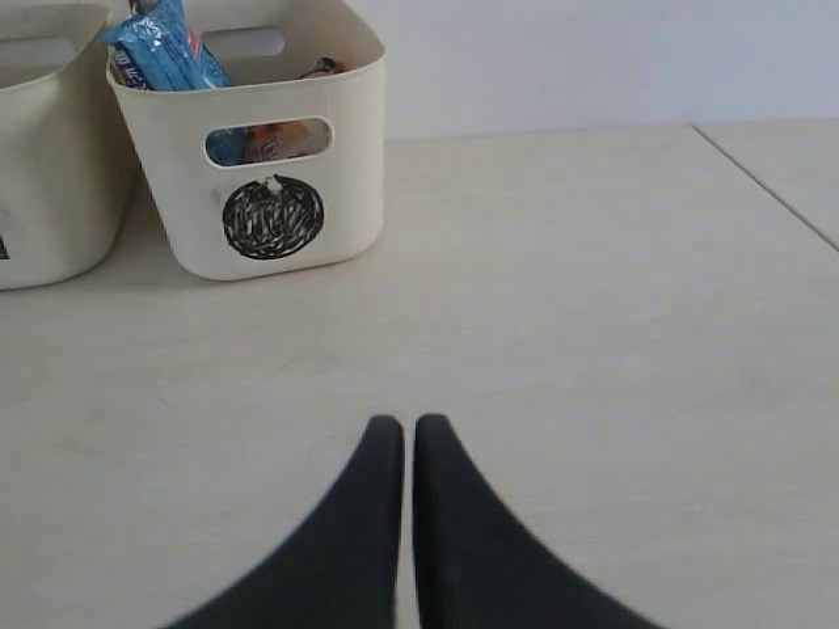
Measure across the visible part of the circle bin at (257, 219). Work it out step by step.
Real size ≈ 15.6 cm
Edge pixels: (134, 140), (382, 140)
Size in the image = 382 - 134 = 248 px
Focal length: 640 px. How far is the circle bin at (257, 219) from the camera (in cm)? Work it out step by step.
Distance = focal length * real size / size in the image = 640 * 15.6 / 248 = 40.3 cm
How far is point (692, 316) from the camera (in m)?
0.43
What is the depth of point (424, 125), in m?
0.66
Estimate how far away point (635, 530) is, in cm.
30.3
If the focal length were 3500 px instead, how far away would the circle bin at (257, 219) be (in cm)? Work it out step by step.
Distance = focal length * real size / size in the image = 3500 * 15.6 / 248 = 220.2 cm
